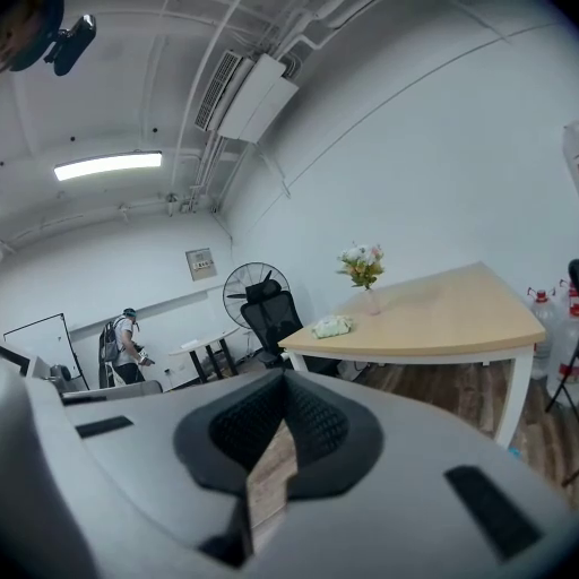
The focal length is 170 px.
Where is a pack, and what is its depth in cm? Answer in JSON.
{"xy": [330, 327], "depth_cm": 70.3}
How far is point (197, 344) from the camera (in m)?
1.86
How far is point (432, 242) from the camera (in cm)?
98.3
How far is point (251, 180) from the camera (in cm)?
226.8
